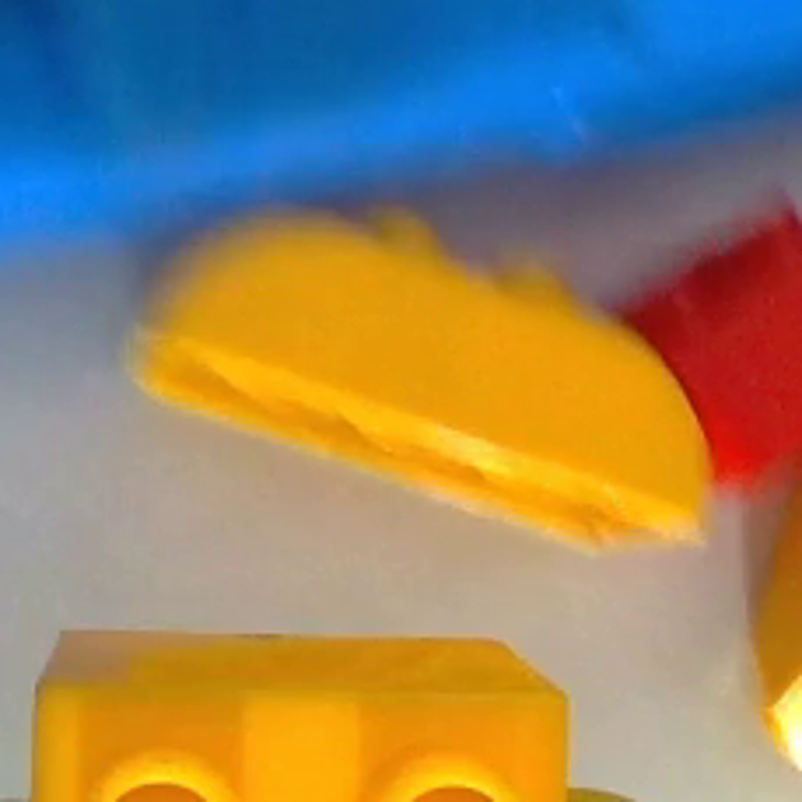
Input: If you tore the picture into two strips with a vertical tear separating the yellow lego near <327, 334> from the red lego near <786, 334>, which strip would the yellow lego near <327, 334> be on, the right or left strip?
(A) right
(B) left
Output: (B) left
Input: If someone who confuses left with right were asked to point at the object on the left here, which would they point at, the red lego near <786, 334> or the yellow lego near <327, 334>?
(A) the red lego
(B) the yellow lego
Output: (A) the red lego
